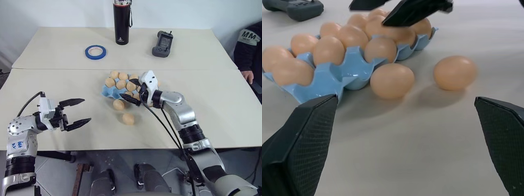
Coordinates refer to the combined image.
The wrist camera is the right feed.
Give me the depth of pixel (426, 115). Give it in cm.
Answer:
20.8 centimeters.
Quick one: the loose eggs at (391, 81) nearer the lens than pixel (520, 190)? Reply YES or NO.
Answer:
NO.
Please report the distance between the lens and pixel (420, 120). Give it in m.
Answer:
0.203 meters.
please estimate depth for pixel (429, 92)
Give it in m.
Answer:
0.237 meters.
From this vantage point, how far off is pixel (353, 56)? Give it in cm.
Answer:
24.8 centimeters.
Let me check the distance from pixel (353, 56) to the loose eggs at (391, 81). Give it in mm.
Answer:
69 millimeters.
